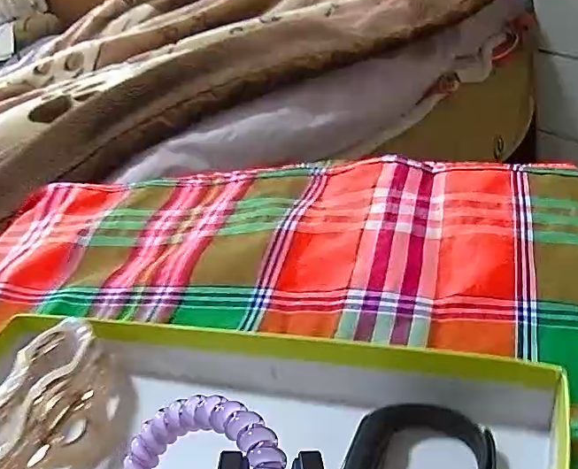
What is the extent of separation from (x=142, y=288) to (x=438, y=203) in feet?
0.597

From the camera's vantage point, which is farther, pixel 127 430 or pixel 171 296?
pixel 171 296

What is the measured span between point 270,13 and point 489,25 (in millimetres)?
432

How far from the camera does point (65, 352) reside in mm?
245

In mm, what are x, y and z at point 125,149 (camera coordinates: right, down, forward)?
(-171, -94, 558)

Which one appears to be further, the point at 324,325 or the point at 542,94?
the point at 542,94

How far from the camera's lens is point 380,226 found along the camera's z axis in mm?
302

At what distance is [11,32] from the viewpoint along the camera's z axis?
2.111 metres

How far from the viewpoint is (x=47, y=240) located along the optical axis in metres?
0.396

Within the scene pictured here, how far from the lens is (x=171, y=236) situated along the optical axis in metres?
0.359

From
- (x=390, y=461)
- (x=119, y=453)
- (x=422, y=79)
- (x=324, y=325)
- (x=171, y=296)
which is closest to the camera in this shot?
(x=390, y=461)

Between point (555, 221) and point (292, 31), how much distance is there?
18.74 inches

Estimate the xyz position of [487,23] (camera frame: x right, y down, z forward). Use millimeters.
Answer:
(303, -336, 762)

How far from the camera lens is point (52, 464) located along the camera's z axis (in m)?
0.208

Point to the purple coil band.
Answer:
[201, 457]

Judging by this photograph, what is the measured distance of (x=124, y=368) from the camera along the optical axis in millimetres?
262

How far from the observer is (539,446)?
0.181 metres

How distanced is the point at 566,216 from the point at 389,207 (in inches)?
4.11
